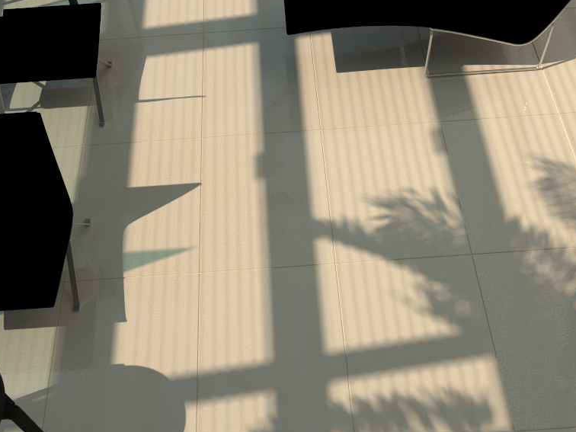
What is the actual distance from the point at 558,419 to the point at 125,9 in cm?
449

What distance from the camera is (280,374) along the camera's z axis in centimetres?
354

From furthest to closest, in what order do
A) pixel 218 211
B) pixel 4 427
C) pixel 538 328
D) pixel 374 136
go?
pixel 374 136
pixel 218 211
pixel 538 328
pixel 4 427

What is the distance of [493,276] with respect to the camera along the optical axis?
12.8ft

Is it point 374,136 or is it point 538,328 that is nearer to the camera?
point 538,328

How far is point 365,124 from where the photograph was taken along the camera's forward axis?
4.75m

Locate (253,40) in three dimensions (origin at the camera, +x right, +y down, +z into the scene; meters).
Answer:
(-0.26, -1.31, 5.37)

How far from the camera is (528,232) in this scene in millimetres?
4094

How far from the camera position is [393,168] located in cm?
448

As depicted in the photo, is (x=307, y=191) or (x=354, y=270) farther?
(x=307, y=191)

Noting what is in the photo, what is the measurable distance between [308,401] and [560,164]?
2353 mm

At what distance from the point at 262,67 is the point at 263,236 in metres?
1.58

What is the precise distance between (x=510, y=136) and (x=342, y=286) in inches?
65.9

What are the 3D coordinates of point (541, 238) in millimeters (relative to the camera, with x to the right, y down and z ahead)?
(1540, 136, 4060)

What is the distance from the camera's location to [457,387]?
345 cm

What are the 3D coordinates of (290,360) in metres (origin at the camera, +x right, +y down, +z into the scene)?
(0.01, 0.79, 3.60)

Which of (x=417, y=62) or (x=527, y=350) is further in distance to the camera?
(x=417, y=62)

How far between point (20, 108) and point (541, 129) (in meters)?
3.66

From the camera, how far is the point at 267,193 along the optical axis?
438cm

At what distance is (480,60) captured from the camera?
512 centimetres

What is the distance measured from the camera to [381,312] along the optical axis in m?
3.77

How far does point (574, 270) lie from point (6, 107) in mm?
4035

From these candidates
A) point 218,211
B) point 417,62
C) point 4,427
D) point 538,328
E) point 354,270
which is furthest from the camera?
point 417,62
